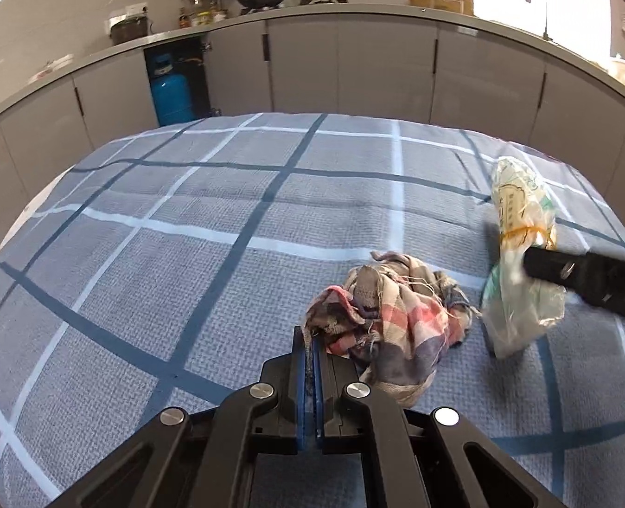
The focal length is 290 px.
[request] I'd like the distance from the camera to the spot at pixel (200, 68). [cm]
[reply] 141.9
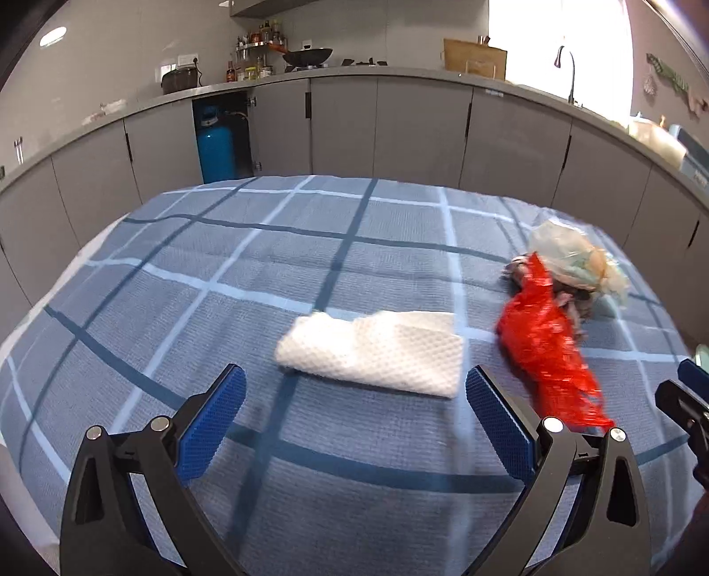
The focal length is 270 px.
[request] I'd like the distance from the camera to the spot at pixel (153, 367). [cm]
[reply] 15.1
